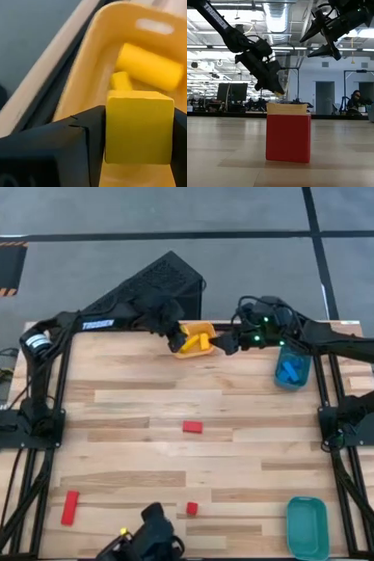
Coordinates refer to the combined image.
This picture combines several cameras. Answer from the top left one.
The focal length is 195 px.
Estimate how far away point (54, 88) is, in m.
0.175
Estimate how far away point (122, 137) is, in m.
0.084
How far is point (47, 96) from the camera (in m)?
0.172
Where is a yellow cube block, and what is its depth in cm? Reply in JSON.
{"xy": [138, 126], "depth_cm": 8.4}
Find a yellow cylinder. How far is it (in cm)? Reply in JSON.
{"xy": [149, 68], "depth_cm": 17.8}
